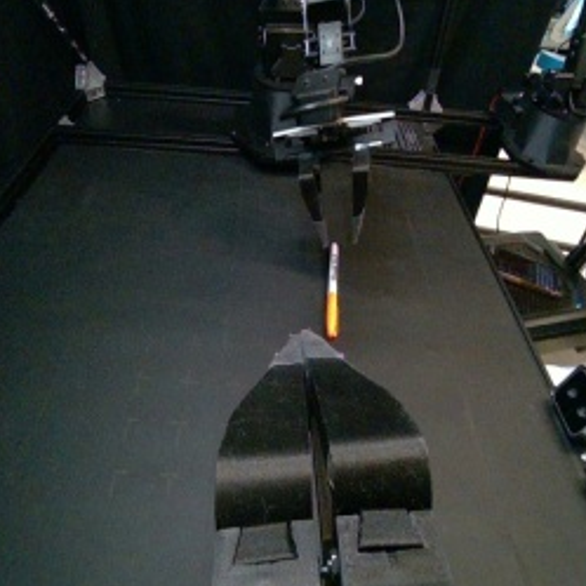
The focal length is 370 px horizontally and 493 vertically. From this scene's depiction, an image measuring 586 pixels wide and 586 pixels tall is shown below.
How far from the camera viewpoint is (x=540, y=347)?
29.88 inches

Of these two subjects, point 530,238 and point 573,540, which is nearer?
point 573,540

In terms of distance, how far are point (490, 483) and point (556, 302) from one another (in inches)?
23.40

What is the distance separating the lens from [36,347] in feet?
1.34

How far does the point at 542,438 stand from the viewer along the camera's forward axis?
0.40 meters

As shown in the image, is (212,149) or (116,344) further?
(212,149)

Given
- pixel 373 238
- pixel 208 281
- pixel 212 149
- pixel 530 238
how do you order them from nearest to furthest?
pixel 208 281 → pixel 373 238 → pixel 212 149 → pixel 530 238

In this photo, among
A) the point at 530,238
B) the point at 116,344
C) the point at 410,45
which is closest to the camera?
the point at 116,344

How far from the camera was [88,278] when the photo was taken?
475 mm

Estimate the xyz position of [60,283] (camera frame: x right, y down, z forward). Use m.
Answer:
(-0.298, -0.009, 0.466)

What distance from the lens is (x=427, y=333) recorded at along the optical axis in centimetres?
47.6

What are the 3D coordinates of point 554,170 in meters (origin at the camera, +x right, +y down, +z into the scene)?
(0.526, -0.185, 0.736)

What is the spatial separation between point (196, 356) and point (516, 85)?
0.89 metres

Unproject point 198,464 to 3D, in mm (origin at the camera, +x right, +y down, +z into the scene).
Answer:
(-90, 124, 352)

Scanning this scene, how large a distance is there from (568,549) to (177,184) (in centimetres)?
61.1

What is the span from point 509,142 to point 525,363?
1.560 feet

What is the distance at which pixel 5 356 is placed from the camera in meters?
0.40

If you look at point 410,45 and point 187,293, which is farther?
point 410,45

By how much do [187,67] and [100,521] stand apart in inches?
27.60

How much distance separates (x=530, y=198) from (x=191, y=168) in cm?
127.0

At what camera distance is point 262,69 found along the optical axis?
0.67m

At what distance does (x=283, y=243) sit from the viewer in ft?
1.81

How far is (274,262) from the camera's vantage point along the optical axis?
52.6cm
